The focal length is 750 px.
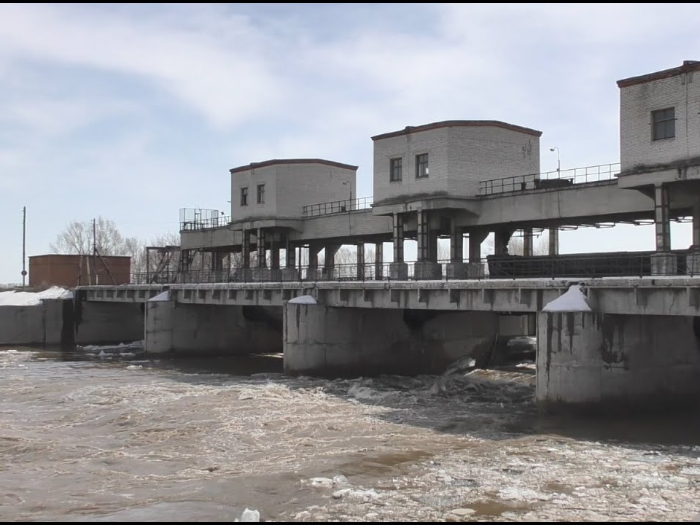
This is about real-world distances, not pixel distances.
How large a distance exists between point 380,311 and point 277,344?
1624cm

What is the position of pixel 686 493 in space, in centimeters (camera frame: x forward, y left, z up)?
(1319, -602, -413)

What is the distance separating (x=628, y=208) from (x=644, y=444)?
15004mm

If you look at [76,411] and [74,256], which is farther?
[74,256]

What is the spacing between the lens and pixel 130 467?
16039mm

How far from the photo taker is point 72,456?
17278mm

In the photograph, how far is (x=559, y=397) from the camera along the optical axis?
21.5m

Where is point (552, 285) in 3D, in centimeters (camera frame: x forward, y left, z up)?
(2344, -640, -73)

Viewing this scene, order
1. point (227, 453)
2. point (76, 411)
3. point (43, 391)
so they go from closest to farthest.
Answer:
point (227, 453) < point (76, 411) < point (43, 391)

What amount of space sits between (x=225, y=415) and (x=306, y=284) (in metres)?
12.4

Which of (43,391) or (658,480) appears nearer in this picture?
(658,480)

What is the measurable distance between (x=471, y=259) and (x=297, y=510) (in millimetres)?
28214

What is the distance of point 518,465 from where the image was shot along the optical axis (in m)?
15.6

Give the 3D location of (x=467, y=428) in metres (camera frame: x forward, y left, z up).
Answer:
(20.50, -3.25, -4.58)

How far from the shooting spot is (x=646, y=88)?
2836cm

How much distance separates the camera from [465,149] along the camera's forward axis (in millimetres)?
37239

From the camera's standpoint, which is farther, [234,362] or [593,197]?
[234,362]

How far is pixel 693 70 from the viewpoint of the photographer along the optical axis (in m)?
26.7

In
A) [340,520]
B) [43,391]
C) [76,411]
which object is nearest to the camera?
[340,520]

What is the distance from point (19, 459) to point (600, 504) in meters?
12.5

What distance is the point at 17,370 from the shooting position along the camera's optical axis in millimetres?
37655

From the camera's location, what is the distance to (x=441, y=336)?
119 feet

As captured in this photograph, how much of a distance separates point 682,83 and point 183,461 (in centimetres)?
2201
